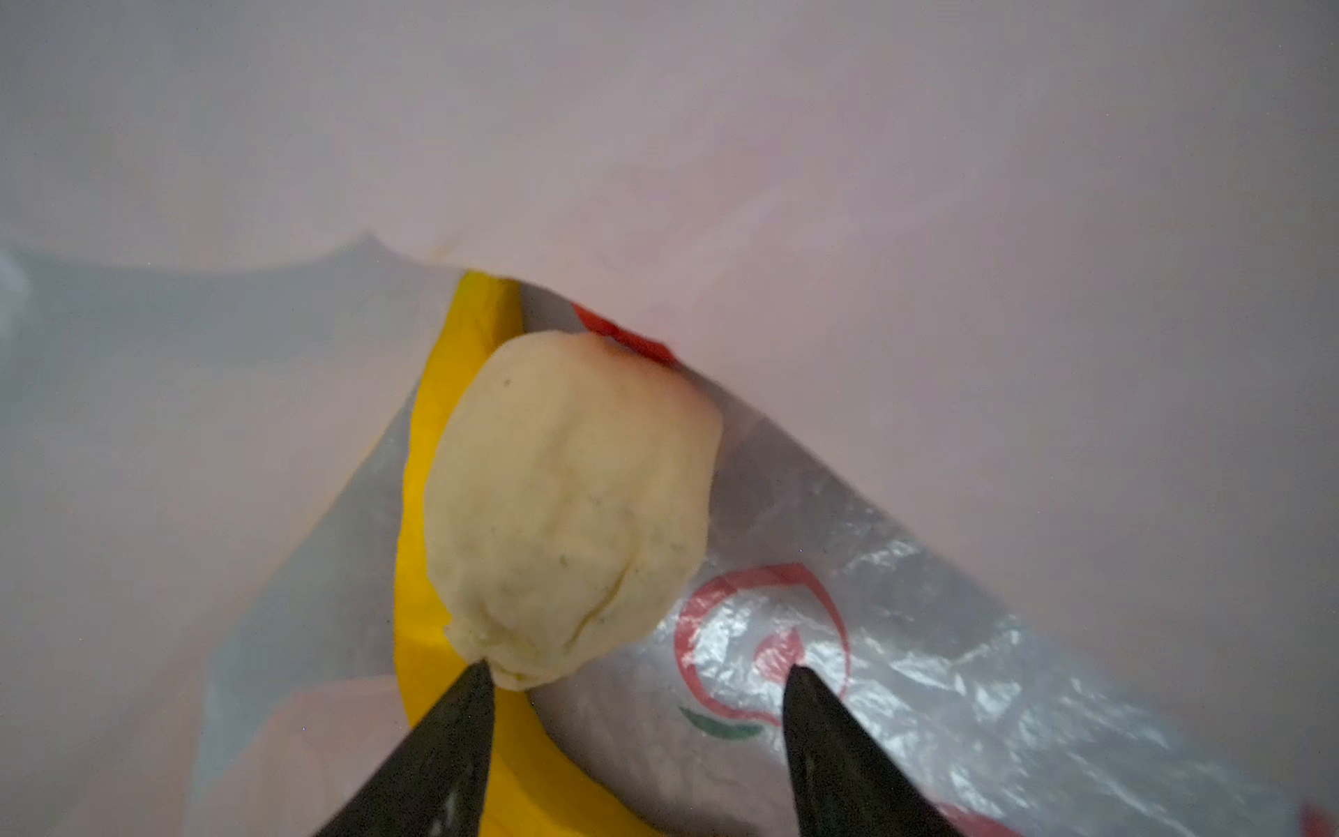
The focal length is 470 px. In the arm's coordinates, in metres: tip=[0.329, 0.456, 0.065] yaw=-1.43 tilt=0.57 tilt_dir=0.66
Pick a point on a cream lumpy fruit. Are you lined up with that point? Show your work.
Cream lumpy fruit: at (572, 501)
Where the gripper would land: (687, 597)
Error right in the image: about -0.010 m
Error up in the image: about 0.036 m
Image right, in the arm's axes = (cos(yaw), sin(yaw)) = (cos(-1.43), sin(-1.43)) = (0.140, -0.990)
Image up, in the arm's axes = (-sin(yaw), cos(yaw)) = (0.990, 0.140)
Move = error right * image right + error up * image up = -0.010 * (0.140, -0.990) + 0.036 * (0.990, 0.140) = (0.034, 0.015) m
Target = tip + move = (0.329, 0.456) + (0.034, 0.015) = (0.363, 0.471) m
Distance to move = sqrt(0.034^2 + 0.015^2) = 0.037 m
Lined up (within 0.02 m)? 0.037 >= 0.02, so no
